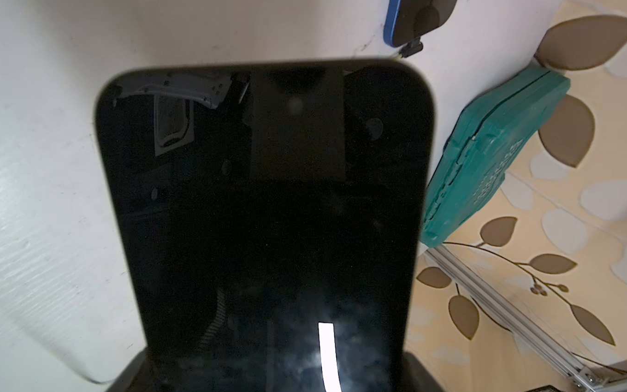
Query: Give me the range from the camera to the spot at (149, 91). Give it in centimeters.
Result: about 6.4 centimeters
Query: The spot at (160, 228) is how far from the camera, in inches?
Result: about 2.8 inches
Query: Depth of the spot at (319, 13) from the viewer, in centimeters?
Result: about 17.2 centimeters
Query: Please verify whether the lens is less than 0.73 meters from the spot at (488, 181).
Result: yes
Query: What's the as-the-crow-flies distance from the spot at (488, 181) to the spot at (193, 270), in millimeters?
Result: about 505 millimeters
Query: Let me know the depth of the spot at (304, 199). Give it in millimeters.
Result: about 72 millimeters
